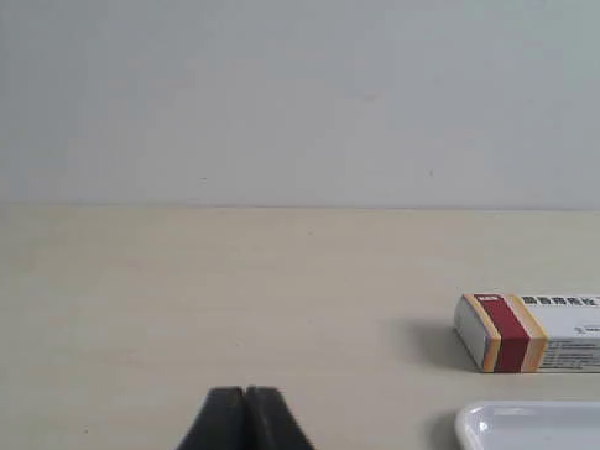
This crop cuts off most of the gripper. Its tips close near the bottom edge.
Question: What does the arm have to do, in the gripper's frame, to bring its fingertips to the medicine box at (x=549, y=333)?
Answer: right by 0.213 m; down by 0.121 m; forward by 0.286 m

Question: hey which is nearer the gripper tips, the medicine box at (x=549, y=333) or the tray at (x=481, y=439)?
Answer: tray

